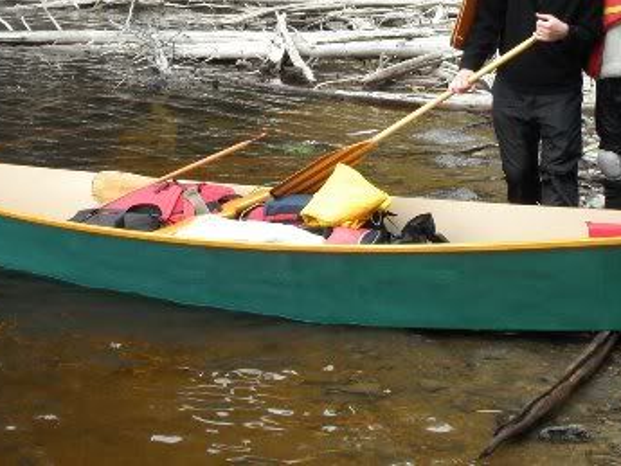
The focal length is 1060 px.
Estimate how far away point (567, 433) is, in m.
3.908
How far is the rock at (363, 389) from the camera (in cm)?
443.4
